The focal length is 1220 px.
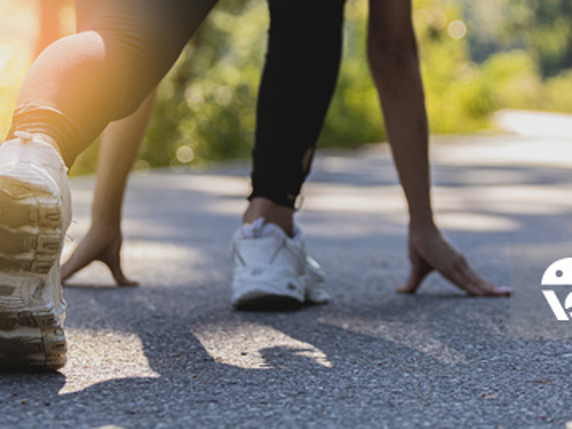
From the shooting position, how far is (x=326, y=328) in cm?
254

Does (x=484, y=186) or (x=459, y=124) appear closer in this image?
(x=484, y=186)

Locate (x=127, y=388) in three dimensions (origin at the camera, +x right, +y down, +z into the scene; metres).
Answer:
(-0.24, 0.27, 1.88)

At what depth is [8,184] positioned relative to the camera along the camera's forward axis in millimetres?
1721

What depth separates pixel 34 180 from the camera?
1.73m

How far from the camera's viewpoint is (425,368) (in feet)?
6.92

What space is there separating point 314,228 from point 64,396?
3419 millimetres

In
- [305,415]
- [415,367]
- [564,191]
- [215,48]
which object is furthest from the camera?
[215,48]

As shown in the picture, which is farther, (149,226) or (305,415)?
(149,226)

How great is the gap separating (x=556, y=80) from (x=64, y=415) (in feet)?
165

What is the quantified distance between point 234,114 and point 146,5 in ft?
32.0

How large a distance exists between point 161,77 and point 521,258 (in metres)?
2.23

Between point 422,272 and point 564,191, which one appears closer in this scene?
point 422,272

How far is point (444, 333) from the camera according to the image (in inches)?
98.1

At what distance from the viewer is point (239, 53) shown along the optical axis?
1336cm

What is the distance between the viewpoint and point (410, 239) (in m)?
3.04

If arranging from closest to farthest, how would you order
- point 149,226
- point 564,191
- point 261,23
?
point 149,226, point 564,191, point 261,23

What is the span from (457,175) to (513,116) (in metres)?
26.8

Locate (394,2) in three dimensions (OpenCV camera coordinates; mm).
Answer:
(261, -510, 2945)

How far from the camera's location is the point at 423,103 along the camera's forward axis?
3038 mm

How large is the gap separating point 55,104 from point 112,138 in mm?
1132

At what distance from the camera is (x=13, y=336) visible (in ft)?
6.00

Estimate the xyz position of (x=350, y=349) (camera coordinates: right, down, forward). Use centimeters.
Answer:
(12, 25, 229)
